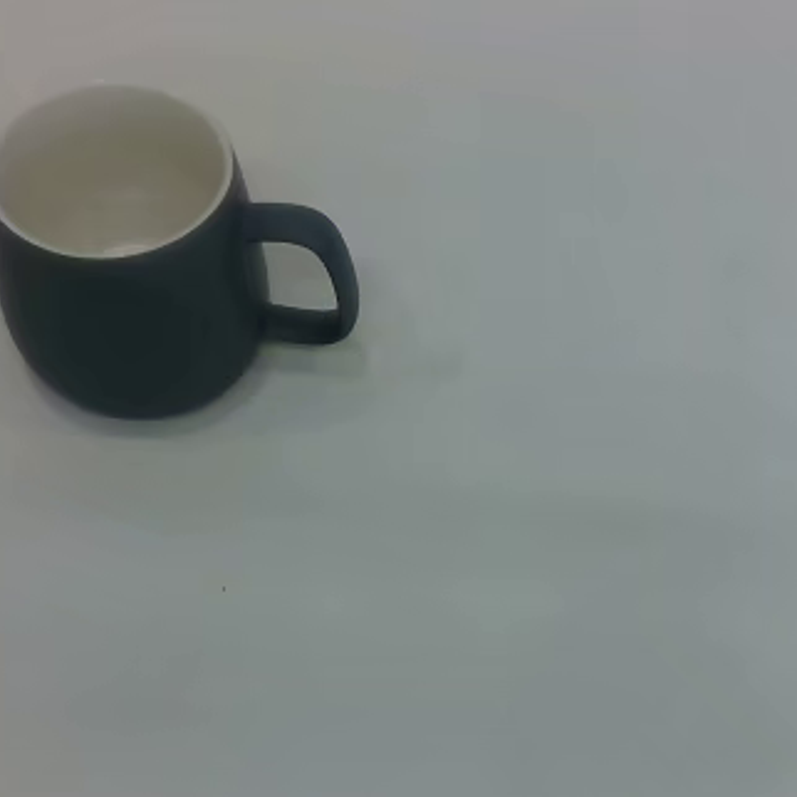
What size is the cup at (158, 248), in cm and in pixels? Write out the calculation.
Real size ≈ 11.1 cm
Edges: (84, 89), (224, 387)
Apparent size = sqrt((224 - 84)^2 + (387 - 89)^2) = 329 px
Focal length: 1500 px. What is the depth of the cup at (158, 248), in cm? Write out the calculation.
Distance from the camera = focal length * real size / apparent size = 1500 * 11.1 / 329 = 50.6 cm
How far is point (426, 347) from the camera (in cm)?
58.2
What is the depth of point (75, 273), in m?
0.494
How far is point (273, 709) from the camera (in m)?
0.507
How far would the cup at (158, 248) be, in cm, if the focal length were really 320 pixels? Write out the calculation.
Distance from the camera = focal length * real size / apparent size = 320 * 11.1 / 329 = 10.8 cm
